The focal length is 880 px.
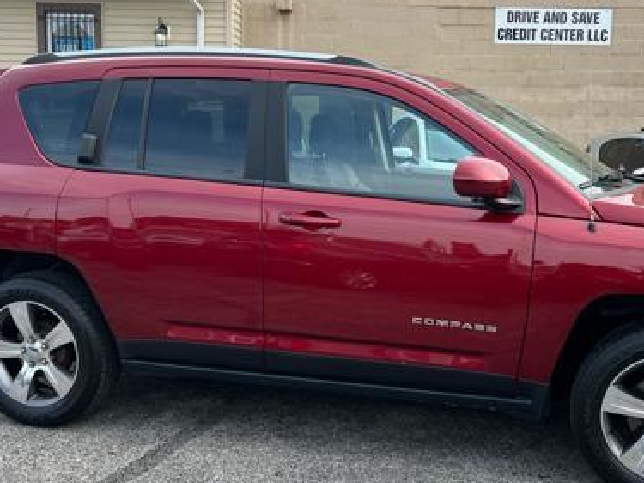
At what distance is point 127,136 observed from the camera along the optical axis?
4309 mm

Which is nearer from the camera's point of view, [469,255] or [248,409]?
[469,255]

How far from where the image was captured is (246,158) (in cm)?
407

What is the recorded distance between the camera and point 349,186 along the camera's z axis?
12.8 feet

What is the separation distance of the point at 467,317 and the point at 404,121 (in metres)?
0.92

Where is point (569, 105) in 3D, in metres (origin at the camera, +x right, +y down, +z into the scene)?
(4.06, -2.23, 14.27)

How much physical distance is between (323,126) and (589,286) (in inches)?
54.4

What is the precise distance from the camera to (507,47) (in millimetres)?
14319

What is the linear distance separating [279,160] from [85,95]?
1.09 meters

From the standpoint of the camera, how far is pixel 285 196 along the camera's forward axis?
394cm

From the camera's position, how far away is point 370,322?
3.82 m

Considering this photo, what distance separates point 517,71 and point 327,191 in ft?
36.7

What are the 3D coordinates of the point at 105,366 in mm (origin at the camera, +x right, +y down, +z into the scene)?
(-1046, 611, 4392)

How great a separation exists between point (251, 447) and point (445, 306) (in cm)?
121

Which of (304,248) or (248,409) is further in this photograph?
(248,409)

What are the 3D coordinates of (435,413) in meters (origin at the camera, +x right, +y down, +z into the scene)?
(0.60, 0.91, 4.62)

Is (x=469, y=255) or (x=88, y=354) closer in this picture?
(x=469, y=255)

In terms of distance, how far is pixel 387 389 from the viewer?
12.8 ft

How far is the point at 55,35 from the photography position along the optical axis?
49.9 ft

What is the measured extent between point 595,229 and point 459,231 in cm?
55

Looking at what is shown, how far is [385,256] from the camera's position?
12.2ft
